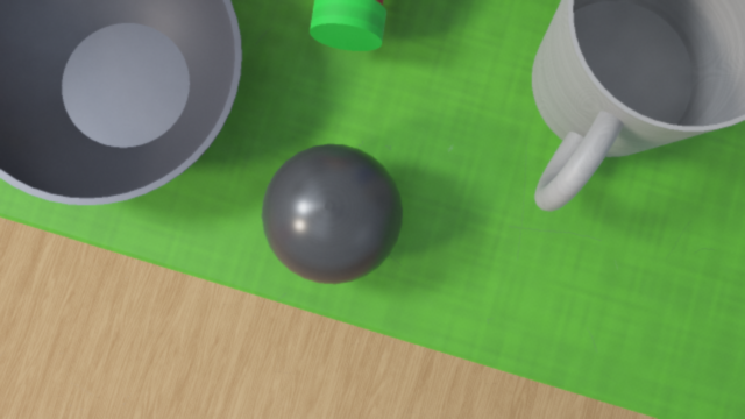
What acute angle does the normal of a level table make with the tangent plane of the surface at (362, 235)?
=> 54 deg
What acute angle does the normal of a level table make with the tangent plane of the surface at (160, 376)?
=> 90 deg
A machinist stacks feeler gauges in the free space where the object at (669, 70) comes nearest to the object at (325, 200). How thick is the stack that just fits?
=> 5cm
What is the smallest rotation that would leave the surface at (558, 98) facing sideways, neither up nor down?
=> 4 deg
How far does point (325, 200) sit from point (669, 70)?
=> 17cm
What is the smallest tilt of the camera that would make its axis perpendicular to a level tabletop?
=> 6 deg
